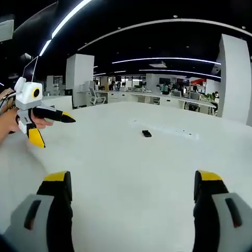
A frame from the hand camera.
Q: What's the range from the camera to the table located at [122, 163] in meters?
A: About 0.209 meters.
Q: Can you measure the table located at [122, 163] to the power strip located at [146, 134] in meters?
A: About 0.150 meters.
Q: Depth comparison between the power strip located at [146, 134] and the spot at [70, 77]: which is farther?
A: The spot at [70, 77].
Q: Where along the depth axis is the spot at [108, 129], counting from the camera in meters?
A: About 0.377 meters.
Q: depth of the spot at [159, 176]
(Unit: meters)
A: About 0.172 meters.
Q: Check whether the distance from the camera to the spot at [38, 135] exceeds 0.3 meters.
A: No.
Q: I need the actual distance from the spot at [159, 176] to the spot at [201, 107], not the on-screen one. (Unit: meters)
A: About 4.666 meters.
